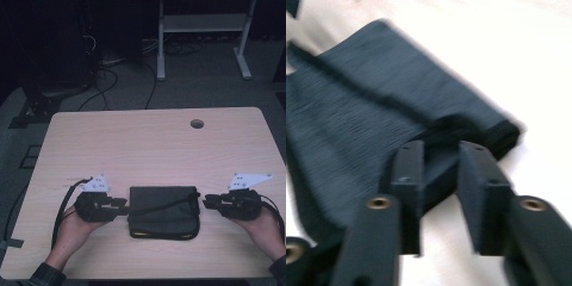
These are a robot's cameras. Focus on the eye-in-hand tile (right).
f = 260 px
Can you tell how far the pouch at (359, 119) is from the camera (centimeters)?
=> 18.3 centimeters
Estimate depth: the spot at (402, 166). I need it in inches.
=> 3.3 inches
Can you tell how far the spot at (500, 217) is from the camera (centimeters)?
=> 7.5 centimeters
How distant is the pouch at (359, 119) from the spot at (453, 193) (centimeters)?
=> 8.4 centimeters
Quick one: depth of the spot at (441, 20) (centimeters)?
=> 29.8 centimeters
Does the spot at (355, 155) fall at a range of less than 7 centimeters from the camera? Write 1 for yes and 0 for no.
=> 0
